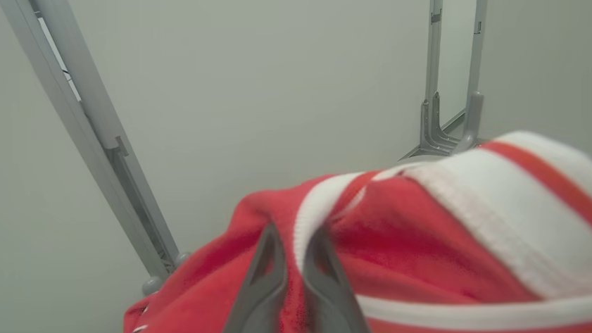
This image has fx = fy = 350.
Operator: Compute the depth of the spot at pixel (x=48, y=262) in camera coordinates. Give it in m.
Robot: 0.492 m
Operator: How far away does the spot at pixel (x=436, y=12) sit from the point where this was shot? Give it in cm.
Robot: 108.1 cm
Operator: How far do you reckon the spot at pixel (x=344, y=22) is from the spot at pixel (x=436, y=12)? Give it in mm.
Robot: 423 mm
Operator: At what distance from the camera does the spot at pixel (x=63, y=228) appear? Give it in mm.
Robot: 501 mm
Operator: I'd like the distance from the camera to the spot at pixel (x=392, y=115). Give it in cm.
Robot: 107.0 cm
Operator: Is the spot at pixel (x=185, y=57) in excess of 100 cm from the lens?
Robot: No
